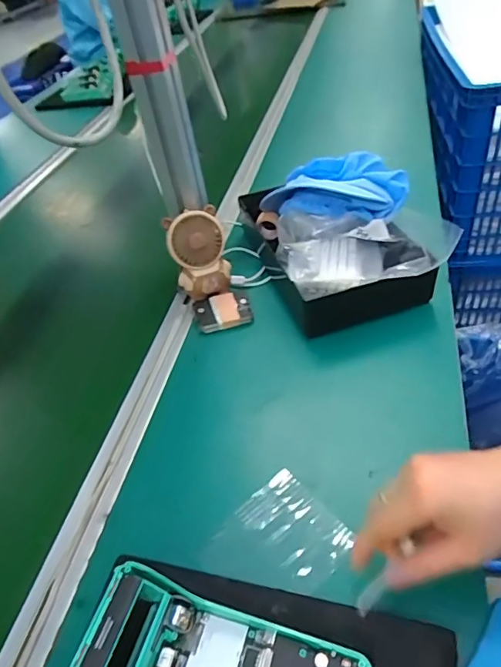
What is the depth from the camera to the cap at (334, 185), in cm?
62.9
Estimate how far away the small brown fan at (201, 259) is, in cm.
59.8
